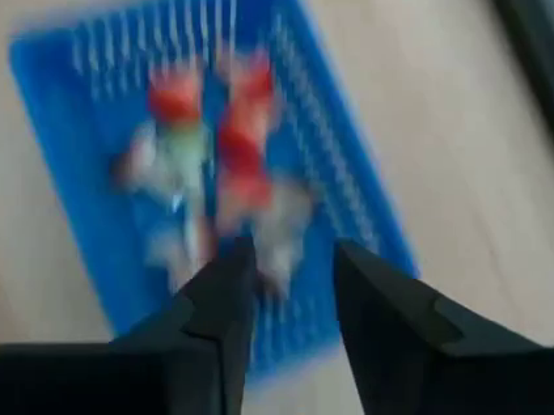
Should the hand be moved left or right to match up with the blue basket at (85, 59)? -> Left
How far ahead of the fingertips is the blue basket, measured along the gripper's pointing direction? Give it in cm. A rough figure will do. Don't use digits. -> Nine centimetres
